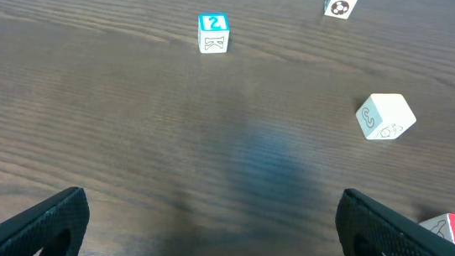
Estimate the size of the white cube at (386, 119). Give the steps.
True size: about 4.4 cm
Endpoints: (371, 94), (396, 136)
Size in pixels = sqrt((396 - 371)^2 + (136 - 94)^2) = 49 px
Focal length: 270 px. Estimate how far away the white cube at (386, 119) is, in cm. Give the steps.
Distance from the camera = focal length * true size / size in pixels = 270 * 4.4 / 49 = 24.2 cm
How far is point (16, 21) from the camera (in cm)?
31.7
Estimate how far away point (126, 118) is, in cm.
24.6
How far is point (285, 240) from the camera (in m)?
0.193
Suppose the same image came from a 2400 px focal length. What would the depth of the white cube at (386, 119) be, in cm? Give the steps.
Distance from the camera = focal length * true size / size in pixels = 2400 * 4.4 / 49 = 215.5 cm
